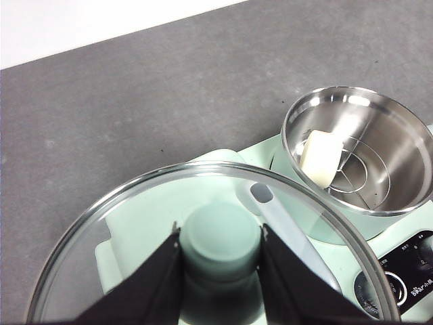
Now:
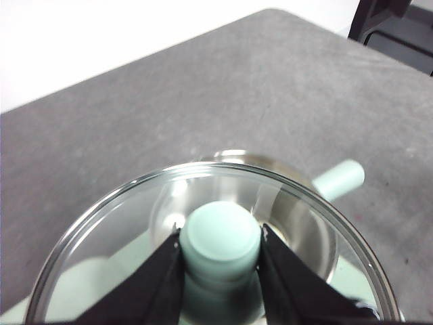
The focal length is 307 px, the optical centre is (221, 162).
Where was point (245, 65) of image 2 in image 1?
[358, 18]
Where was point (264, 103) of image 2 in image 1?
[372, 58]
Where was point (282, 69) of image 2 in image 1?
[396, 27]
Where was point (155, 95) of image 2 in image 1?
[267, 35]
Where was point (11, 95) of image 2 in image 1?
[148, 15]
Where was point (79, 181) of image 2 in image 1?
[200, 98]
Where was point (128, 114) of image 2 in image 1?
[242, 48]
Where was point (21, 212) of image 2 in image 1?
[156, 113]
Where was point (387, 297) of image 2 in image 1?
moved
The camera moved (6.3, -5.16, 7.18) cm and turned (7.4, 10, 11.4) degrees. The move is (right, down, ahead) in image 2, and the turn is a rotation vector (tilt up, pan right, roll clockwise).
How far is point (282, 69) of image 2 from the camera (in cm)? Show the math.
In image 1: (396, 27)
Lens distortion: small
Without the rotation = (396, 27) rotated by (-7.4, -10, -11.4) degrees = (302, 57)
Shift in x = 302 - 282 = 20 px
Pixels from centre = 302 - 221 = 81 px
Depth = (focal length * move right - pixels from centre * move ahead) / shift = (307 * 6.3 - 81 * 7.18) / 20 = (1934.1 - 581.58) / 20 = 1352.52 / 20 = 67.6 cm
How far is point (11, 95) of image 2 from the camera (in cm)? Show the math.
In image 1: (148, 15)
Lens distortion: small
Without the rotation = (148, 15) rotated by (-7.4, -10, -11.4) degrees = (69, 76)
Shift in x = 69 - 11 = 58 px
Pixels from centre = 69 - 221 = -152 px
Depth = (focal length * move right - pixels from centre * move ahead) / shift = (307 * 6.3 - (-152) * 7.18) / 58 = (1934.1 - (-1091.36)) / 58 = 3025.46 / 58 = 52.2 cm
